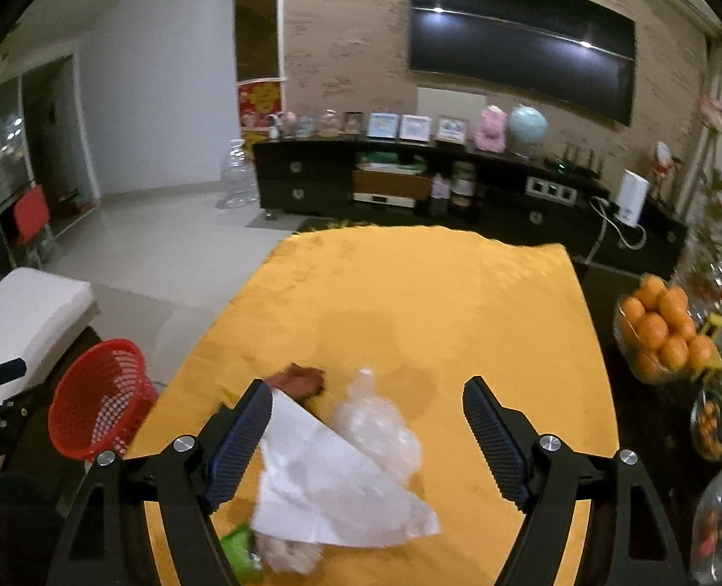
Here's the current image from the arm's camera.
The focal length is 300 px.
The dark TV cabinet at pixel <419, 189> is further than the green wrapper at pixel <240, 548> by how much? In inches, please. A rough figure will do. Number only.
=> 46
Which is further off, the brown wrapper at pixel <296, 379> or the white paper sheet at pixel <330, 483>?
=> brown wrapper
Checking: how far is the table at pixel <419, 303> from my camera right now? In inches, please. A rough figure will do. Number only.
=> 17
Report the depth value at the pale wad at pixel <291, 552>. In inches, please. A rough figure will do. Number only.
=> 6
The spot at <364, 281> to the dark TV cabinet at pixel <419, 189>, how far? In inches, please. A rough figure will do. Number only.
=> 39
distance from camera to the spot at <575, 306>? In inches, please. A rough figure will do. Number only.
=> 16
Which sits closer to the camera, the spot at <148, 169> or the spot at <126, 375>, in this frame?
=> spot at <126, 375>
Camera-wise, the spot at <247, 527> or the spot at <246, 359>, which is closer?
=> spot at <247, 527>
